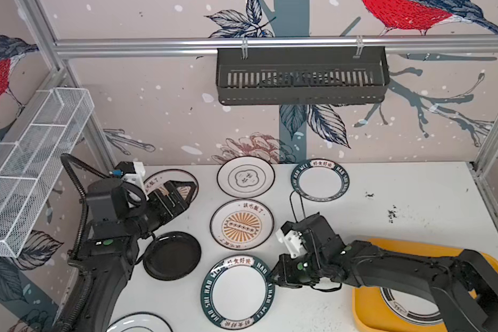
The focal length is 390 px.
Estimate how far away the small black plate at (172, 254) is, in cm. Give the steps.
Opposite edges: (151, 275), (192, 234)
Actual size ≈ 14.7 cm
Size in the image = sqrt((192 - 151)^2 + (275 - 234)^2) = 58 px
Distance = focal length * actual size / size in the image = 390 * 14.7 / 58 = 98.8 cm
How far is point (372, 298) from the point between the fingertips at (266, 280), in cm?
25.0
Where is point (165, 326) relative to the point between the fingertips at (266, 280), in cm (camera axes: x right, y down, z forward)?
-23.0, 10.4, -1.6
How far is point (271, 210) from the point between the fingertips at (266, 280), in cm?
25.6
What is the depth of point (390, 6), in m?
0.904
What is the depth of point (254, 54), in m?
0.937
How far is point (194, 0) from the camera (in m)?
0.881
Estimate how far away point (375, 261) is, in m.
0.652
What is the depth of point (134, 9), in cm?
89.3
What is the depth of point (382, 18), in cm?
92.9
